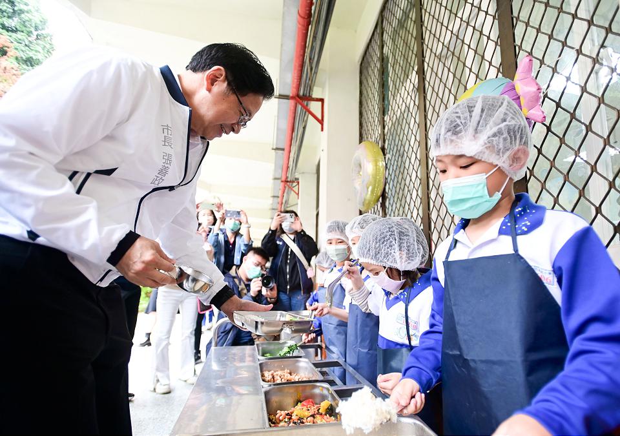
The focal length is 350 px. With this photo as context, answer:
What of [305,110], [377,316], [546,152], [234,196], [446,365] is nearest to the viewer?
[446,365]

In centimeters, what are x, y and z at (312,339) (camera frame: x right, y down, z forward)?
(2, 101, 290)

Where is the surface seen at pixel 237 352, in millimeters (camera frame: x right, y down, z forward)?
(-442, 829, 2146)

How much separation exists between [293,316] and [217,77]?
3.91 feet

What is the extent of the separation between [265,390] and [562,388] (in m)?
1.18

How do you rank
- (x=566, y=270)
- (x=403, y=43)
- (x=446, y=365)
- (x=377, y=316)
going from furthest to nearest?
(x=403, y=43), (x=377, y=316), (x=446, y=365), (x=566, y=270)

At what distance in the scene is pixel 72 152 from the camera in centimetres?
83

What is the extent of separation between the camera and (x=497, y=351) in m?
0.79

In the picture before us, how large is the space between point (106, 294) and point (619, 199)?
1.76 metres

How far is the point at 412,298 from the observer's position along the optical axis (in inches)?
62.4

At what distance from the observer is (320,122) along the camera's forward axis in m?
4.96

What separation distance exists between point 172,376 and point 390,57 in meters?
4.19

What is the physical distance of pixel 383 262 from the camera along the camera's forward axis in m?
1.70

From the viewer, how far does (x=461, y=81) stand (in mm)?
2322

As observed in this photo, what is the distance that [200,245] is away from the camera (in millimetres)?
1534

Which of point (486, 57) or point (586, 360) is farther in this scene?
point (486, 57)

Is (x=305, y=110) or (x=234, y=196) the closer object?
(x=305, y=110)

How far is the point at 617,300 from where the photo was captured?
666 millimetres

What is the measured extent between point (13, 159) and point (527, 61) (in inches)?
67.9

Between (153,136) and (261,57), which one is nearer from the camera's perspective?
(153,136)

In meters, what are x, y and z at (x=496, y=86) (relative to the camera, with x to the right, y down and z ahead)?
(0.80, -0.56, 1.49)

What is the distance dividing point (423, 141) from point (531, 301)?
218 cm

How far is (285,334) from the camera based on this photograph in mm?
1717
